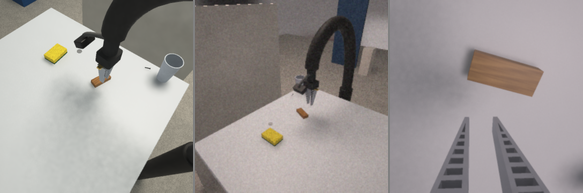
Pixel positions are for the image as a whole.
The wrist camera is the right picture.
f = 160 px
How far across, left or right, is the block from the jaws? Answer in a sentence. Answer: I'd say 0.029m right.
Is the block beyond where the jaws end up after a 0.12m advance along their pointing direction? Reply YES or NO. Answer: NO
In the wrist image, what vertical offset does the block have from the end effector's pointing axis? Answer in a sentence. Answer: That's 0.032m up, gripper frame.
